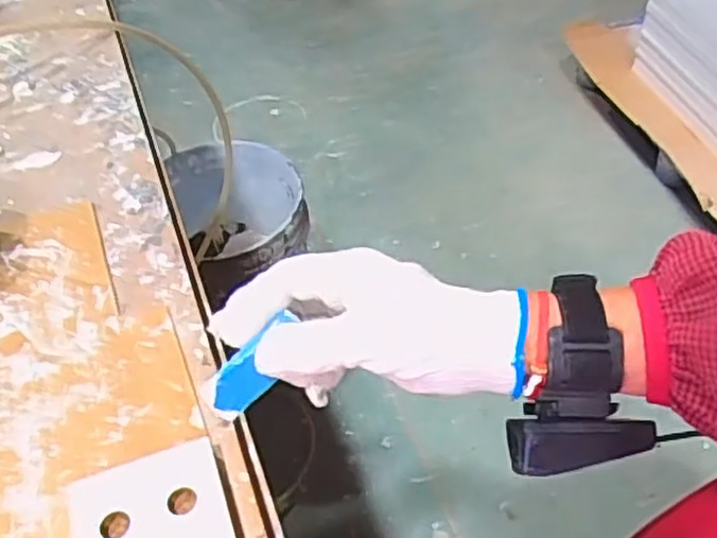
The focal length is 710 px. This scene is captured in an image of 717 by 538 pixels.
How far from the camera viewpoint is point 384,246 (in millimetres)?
1611

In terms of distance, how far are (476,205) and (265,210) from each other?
54.7 centimetres

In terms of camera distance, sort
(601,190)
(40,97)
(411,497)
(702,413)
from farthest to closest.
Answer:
(601,190)
(411,497)
(40,97)
(702,413)

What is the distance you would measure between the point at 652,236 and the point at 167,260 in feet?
4.206

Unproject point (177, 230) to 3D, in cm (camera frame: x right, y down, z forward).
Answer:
(-12.8, -2.7, 50.4)

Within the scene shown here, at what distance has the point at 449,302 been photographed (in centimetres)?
36.1

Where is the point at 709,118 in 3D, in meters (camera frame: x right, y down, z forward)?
(0.724, -0.311, 1.459)

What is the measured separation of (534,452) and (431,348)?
0.247ft

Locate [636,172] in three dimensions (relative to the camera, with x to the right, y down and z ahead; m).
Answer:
(0.660, -0.230, 1.682)

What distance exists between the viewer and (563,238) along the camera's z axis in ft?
5.131

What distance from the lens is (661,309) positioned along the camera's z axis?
339mm

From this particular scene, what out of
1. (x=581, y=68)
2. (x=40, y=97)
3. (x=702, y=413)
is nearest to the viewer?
(x=702, y=413)

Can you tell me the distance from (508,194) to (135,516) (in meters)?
1.441

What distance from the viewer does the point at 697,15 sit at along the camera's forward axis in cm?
144.0

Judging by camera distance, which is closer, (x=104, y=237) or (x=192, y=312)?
(x=192, y=312)

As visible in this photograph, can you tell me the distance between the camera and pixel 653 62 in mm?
1659

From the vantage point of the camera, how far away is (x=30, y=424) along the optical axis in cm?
39.8

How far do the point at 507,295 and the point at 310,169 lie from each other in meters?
1.443

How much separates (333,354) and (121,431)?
0.440 ft

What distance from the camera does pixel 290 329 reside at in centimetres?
35.6

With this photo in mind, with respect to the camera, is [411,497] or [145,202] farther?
[411,497]

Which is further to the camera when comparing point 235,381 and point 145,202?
point 145,202

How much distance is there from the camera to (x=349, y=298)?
0.363 meters
